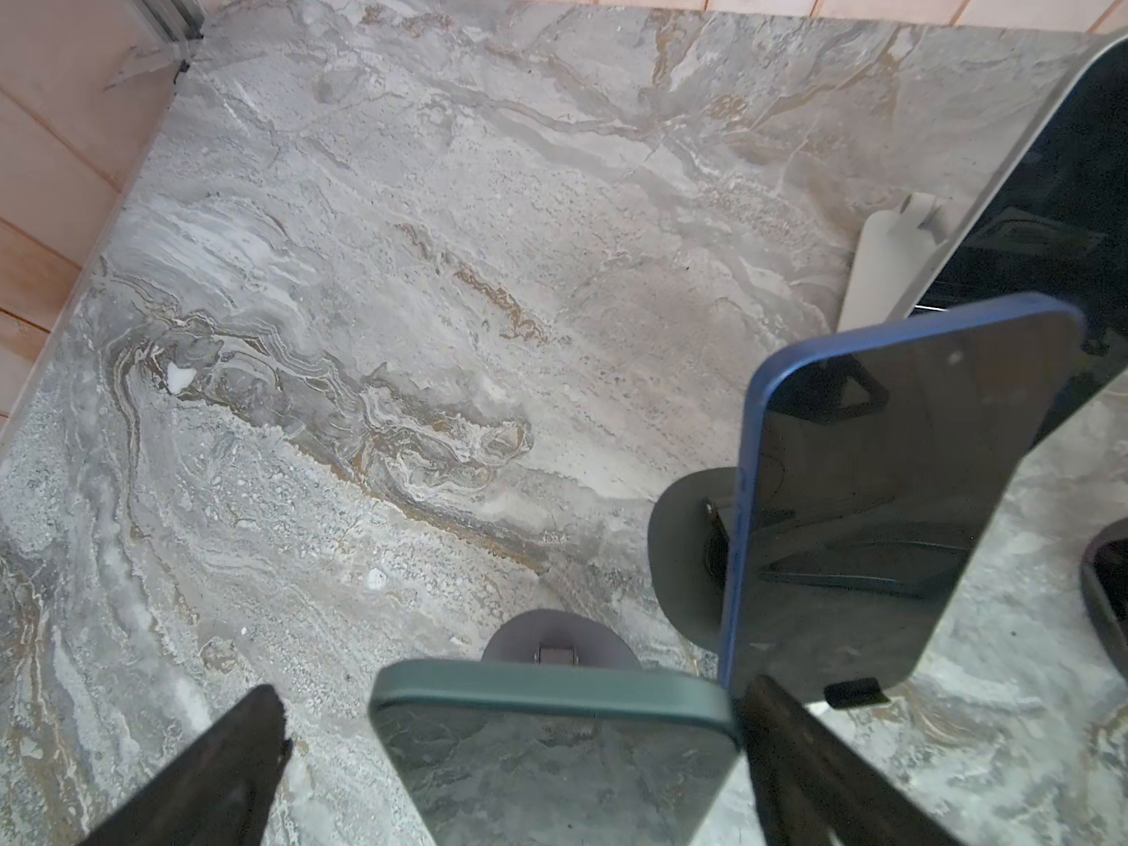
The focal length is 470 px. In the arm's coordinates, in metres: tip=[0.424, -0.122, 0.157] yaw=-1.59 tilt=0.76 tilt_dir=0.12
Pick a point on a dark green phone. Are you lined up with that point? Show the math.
Dark green phone: at (554, 739)
Spot straight below the gripper: (505, 712)
Error right in the image: about 0.009 m
Error up in the image: about -0.004 m
Image right, in the arm's axes = (cos(yaw), sin(yaw)) = (cos(-1.59), sin(-1.59)) = (-0.019, -1.000)
Image up, in the arm's axes = (-sin(yaw), cos(yaw)) = (1.000, -0.019)
Move = error right * image right + error up * image up = 0.009 * (-0.019, -1.000) + (-0.004) * (1.000, -0.019) = (-0.004, -0.009) m
Target = tip + move = (0.424, -0.122) + (-0.004, -0.009) = (0.420, -0.131) m
Distance to move = sqrt((-0.004)^2 + (-0.009)^2) = 0.010 m
Lined up (within 0.02 m)? 0.010 < 0.02, so yes
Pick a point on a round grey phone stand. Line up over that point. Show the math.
Round grey phone stand: at (561, 649)
Spot straight below the gripper: (505, 712)
Error right in the image: about 0.008 m
Error up in the image: about -0.006 m (measured in the arm's xy plane; from this camera angle, the point appears above the landing spot)
Image right, in the arm's axes = (cos(yaw), sin(yaw)) = (cos(-1.59), sin(-1.59)) = (-0.019, -1.000)
Image up, in the arm's axes = (-sin(yaw), cos(yaw)) = (1.000, -0.019)
Move = error right * image right + error up * image up = 0.008 * (-0.019, -1.000) + (-0.006) * (1.000, -0.019) = (-0.006, -0.008) m
Target = tip + move = (0.424, -0.122) + (-0.006, -0.008) = (0.418, -0.130) m
Distance to move = sqrt((-0.006)^2 + (-0.008)^2) = 0.010 m
Lined up already (within 0.02 m)? 0.010 < 0.02, so yes
